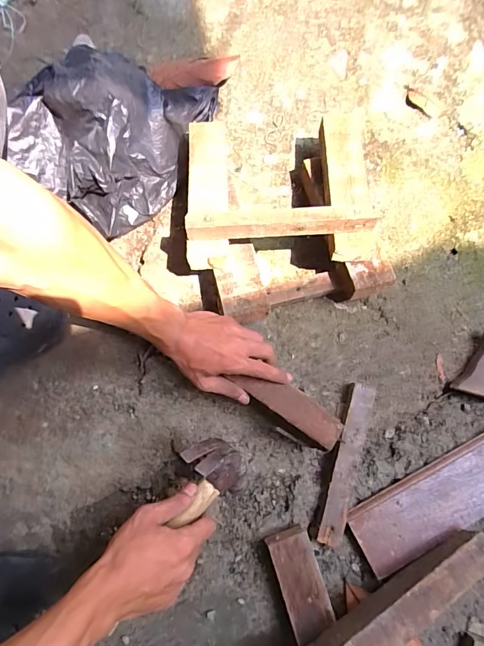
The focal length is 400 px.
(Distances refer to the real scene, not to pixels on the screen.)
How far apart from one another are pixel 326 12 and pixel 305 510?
0.824m

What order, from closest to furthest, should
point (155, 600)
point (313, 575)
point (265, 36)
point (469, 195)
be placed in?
1. point (155, 600)
2. point (313, 575)
3. point (469, 195)
4. point (265, 36)

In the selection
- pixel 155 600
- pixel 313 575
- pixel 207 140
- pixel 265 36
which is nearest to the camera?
pixel 155 600

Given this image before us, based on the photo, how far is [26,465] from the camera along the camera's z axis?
527 millimetres

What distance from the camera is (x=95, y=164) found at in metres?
0.547

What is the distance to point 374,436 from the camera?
22.00 inches

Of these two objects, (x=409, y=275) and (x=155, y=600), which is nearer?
(x=155, y=600)

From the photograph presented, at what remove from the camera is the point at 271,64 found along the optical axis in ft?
2.223

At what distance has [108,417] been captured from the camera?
1.791 ft

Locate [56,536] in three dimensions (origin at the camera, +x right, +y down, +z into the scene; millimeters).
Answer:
(-240, 275, 511)

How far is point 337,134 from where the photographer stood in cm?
56.2

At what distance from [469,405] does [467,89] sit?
52.9cm

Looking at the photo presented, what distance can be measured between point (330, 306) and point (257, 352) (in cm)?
16.3

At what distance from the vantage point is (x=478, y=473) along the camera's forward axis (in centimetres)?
52.4

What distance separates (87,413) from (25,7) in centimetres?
71.9

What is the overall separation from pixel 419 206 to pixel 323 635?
0.594m

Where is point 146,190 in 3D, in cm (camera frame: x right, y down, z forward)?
(-14.8, -20.5, 61.4)

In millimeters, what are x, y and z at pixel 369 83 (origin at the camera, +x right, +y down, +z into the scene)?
(216, -405, 669)

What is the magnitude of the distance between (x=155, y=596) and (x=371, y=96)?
29.85 inches

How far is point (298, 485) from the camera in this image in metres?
0.531

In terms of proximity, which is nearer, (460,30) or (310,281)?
(310,281)

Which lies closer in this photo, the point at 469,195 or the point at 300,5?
the point at 469,195

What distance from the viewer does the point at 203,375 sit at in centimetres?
47.1
